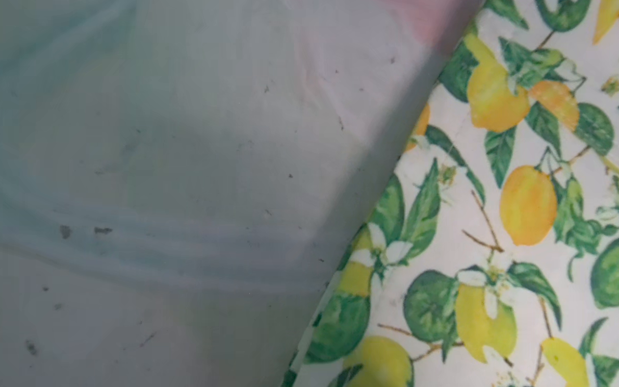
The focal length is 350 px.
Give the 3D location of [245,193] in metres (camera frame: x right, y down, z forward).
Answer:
(-0.018, 0.001, 0.104)

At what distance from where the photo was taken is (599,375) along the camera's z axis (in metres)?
0.102

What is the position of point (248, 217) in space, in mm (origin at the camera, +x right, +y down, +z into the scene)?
(-18, 7, 102)

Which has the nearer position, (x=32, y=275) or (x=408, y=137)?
(x=32, y=275)

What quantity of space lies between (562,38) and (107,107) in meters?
0.142

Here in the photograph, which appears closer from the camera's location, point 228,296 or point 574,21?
point 228,296

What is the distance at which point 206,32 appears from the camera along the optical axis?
0.110 meters

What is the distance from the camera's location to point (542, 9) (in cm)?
11.8

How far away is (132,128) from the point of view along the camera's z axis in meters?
0.102

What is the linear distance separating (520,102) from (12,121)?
145 mm

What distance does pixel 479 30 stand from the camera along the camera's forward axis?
0.114 meters

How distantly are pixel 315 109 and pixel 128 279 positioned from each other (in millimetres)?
70

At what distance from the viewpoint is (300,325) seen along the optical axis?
0.099 metres

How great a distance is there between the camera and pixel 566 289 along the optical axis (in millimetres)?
105

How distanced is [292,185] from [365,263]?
3.1 cm

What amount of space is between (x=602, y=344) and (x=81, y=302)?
156 mm

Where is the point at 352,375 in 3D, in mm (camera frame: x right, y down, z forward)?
(12, 47, 92)

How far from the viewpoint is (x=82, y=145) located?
0.326 ft

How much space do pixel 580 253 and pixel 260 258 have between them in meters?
0.102

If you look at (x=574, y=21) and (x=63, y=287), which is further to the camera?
(x=574, y=21)

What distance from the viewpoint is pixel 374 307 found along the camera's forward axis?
0.096 m
